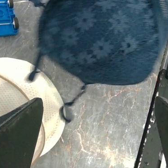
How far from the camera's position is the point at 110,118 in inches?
16.09

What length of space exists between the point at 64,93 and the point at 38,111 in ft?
0.874

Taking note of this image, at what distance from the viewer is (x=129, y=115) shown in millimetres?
422

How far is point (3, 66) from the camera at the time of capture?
307mm

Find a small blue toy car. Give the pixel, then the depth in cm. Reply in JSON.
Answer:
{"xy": [0, 12], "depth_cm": 41.4}

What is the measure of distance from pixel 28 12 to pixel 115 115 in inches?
12.42

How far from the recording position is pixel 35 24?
45.7 cm

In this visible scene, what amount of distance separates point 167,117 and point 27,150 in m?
0.087

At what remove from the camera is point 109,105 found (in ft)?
1.381

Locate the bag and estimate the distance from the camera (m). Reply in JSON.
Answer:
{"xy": [6, 89], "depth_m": 0.378}

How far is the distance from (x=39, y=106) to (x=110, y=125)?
0.926 feet

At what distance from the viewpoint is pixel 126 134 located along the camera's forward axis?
0.402 meters

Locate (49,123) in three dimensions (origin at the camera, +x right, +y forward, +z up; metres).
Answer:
(-0.055, 0.326, -0.065)

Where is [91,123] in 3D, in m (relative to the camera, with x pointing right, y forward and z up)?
(0.015, 0.393, -0.080)

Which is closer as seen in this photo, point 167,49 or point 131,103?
point 131,103

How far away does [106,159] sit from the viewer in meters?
0.372

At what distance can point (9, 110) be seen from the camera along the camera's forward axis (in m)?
0.365

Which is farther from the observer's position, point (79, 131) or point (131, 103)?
point (131, 103)

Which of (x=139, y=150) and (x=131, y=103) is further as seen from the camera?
(x=131, y=103)

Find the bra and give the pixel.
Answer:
(104, 36)
